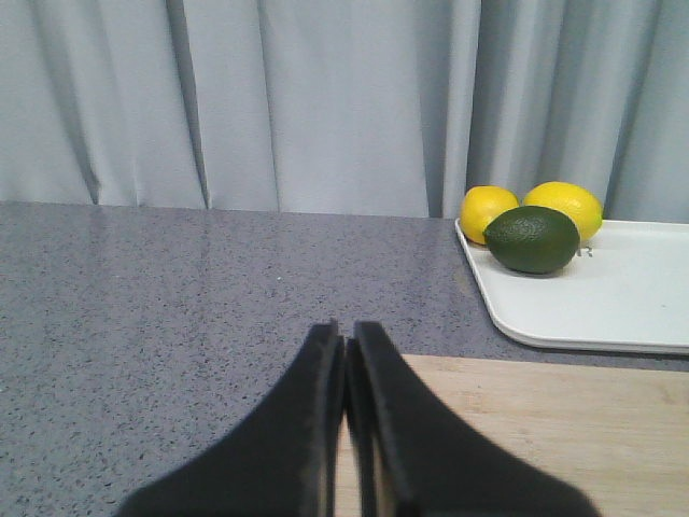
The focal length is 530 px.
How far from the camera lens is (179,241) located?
573 millimetres

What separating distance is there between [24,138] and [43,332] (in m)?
0.329

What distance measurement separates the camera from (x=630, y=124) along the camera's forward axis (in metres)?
0.660

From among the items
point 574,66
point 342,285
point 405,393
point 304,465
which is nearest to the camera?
point 304,465

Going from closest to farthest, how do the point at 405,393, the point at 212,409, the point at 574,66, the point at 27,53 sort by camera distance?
the point at 405,393 < the point at 212,409 < the point at 27,53 < the point at 574,66

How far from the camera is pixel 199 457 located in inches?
2.65

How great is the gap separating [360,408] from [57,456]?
269 millimetres

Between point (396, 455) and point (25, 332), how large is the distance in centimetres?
42.3

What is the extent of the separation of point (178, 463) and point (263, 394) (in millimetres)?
72

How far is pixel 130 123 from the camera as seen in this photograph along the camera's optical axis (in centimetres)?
61.9

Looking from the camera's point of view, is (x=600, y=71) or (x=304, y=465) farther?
(x=600, y=71)

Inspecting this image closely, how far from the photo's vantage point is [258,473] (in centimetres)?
6.3

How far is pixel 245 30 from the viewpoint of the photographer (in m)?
0.578

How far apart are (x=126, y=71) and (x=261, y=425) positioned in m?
0.607

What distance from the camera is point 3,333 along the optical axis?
0.403 m

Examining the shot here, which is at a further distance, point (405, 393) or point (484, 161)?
point (484, 161)

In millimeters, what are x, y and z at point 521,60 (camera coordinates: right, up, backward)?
(203, 200, -611)

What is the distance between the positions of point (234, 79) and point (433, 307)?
1.118 ft

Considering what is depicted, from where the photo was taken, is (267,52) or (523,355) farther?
(267,52)

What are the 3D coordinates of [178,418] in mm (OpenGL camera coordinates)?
(-102, -112, -324)

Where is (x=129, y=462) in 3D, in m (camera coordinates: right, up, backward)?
(-0.118, -0.125, -0.292)

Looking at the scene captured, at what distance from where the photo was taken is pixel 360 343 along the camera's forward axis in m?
0.111

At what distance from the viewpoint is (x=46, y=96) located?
0.609 metres
